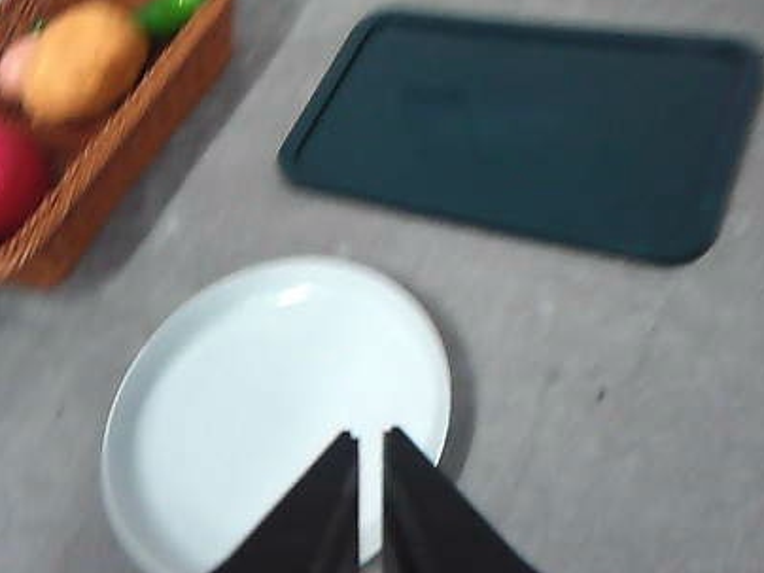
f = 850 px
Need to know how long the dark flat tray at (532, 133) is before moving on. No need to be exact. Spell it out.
Two hundred sixty-nine millimetres
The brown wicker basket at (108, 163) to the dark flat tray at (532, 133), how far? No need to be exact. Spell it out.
Two hundred sixty-five millimetres
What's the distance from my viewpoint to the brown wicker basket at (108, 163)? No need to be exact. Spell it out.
Five hundred forty-three millimetres
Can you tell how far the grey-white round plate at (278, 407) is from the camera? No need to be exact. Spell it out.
Four hundred forty-nine millimetres
